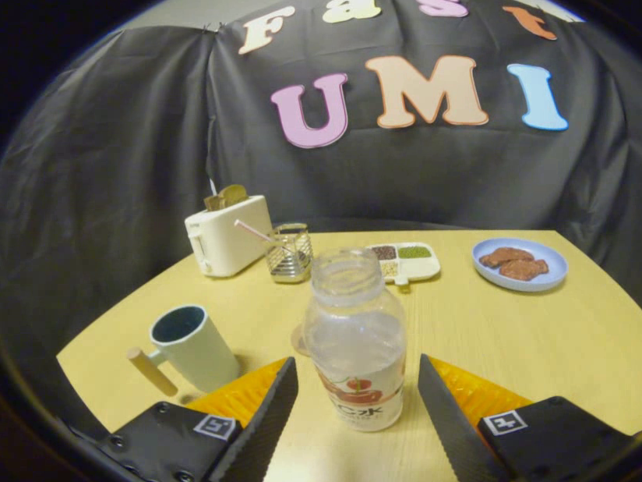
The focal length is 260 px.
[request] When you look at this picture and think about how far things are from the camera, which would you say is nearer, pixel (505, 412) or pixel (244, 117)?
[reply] Pixel (505, 412) is closer.
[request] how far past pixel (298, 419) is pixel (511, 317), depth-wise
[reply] Around 8.4 cm, I think.
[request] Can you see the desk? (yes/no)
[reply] Yes
